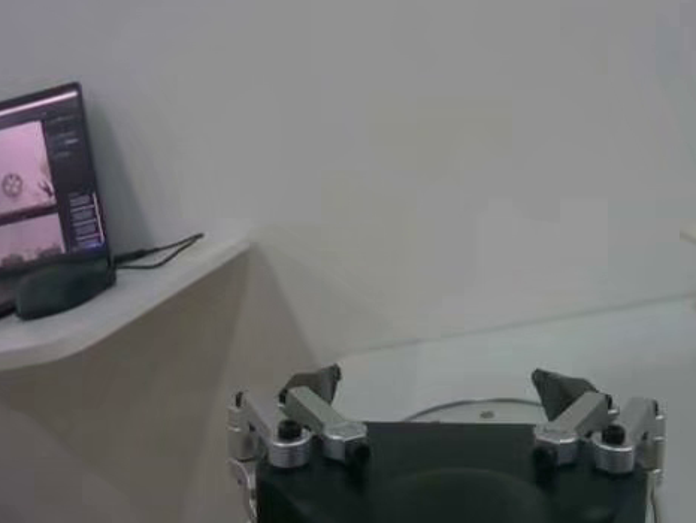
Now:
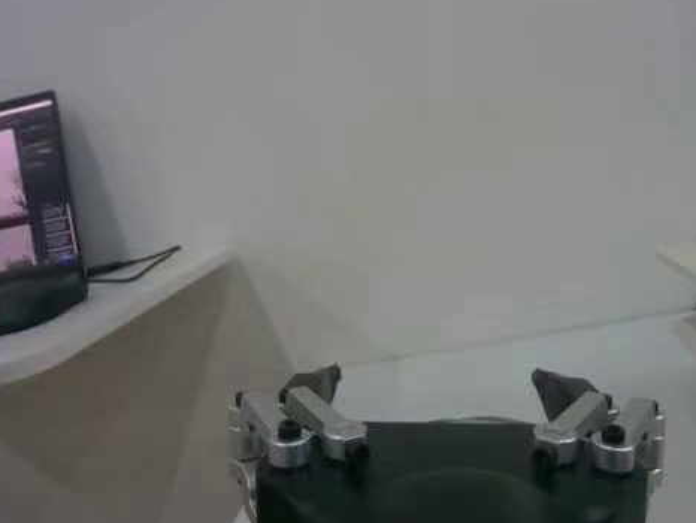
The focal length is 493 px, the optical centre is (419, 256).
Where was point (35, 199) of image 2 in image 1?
[62, 189]
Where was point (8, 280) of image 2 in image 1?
[39, 267]
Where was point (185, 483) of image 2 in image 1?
[211, 465]
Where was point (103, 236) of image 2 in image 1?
[129, 224]
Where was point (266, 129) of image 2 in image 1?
[285, 116]
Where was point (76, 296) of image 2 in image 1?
[105, 282]
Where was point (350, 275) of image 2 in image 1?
[369, 260]
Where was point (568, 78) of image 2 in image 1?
[587, 58]
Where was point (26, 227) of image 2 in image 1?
[54, 216]
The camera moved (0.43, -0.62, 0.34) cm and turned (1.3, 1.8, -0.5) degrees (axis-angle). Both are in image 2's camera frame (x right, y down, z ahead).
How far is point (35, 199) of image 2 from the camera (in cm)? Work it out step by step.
Same point in image 1: (62, 189)
Lens distortion: small
With the camera's turn undone = (62, 189) rotated by (-1.3, -1.8, 0.5) degrees = (40, 196)
Disparity in x = 40 - 35 = 5 px, too small to triangulate
Depth by eye ≈ 65.7 cm
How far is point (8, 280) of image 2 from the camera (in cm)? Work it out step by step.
Same point in image 1: (39, 267)
Lens distortion: small
With the camera's turn undone = (39, 267) rotated by (-1.3, -1.8, 0.5) degrees = (13, 275)
Disparity in x = 13 - 8 = 5 px, too small to triangulate
Depth by eye ≈ 66.2 cm
